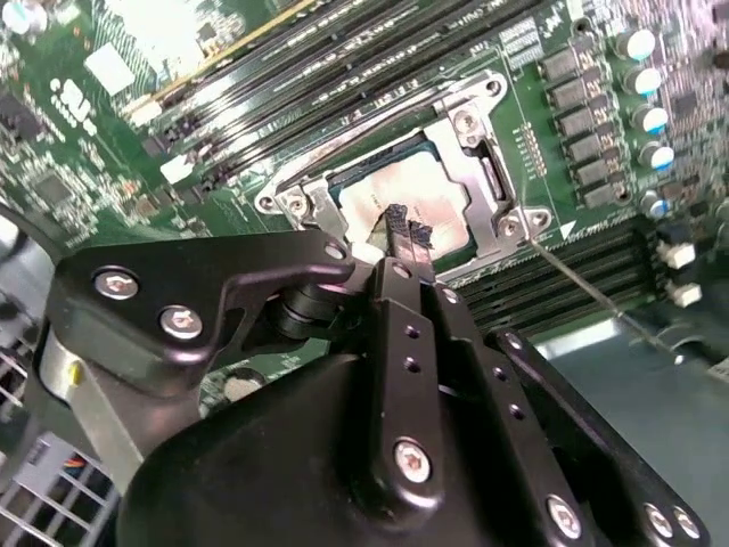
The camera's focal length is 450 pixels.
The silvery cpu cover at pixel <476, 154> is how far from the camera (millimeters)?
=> around 166mm
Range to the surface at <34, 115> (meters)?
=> around 0.165m
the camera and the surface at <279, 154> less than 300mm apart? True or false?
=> true
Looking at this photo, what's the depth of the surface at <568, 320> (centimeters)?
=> around 20.5cm
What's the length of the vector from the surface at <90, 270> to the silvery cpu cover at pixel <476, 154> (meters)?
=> around 0.135m
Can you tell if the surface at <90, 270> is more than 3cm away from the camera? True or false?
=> true
